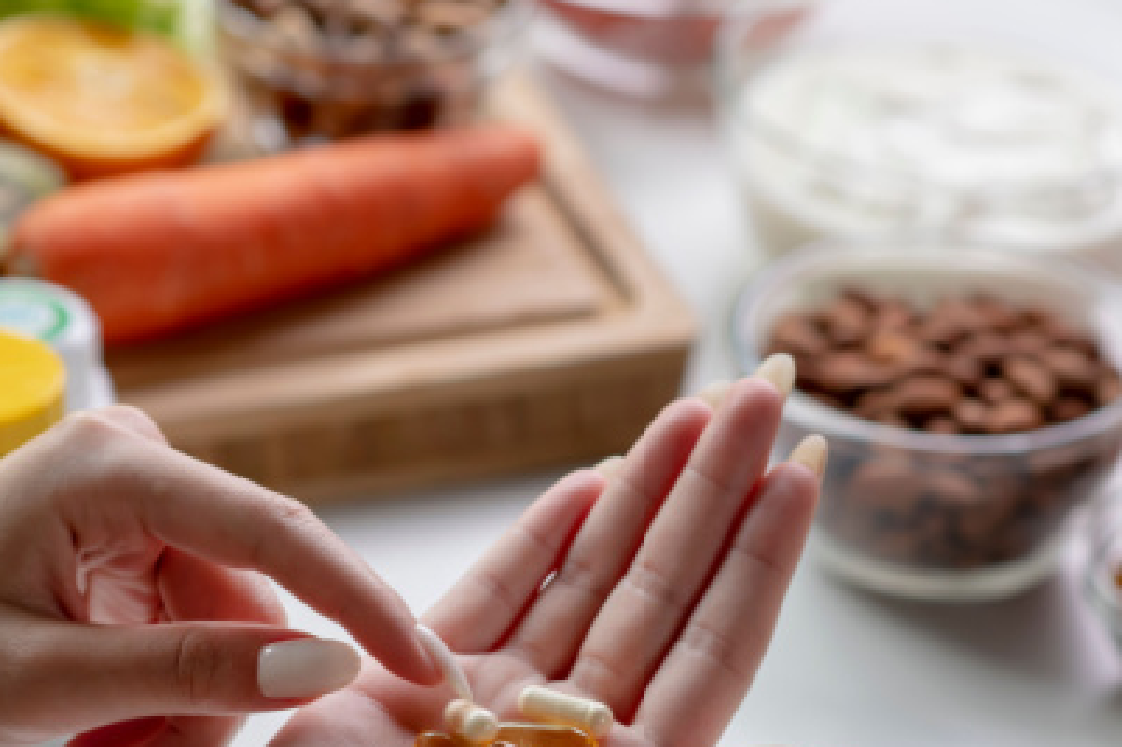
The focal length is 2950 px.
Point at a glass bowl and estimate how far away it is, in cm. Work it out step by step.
Location: (373, 54)
Endpoints: (228, 62), (521, 23)
Size in the image = √((521 − 228)² + (62 − 23)²) = 296 px
True size ≈ 9.0 cm
Distance = focal length × true size ÷ size in the image = 2950 × 9.0 ÷ 296 = 89.7 cm
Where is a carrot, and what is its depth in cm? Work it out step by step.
Location: (264, 225)
Endpoints: (6, 269), (538, 169)
Size in the image = √((538 − 6)² + (269 − 169)²) = 541 px
True size ≈ 15.6 cm
Distance = focal length × true size ÷ size in the image = 2950 × 15.6 ÷ 541 = 85.1 cm
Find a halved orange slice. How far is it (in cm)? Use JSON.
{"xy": [93, 93], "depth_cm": 90.2}
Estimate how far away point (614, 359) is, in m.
0.84
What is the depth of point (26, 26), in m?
0.91
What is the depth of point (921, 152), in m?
0.88
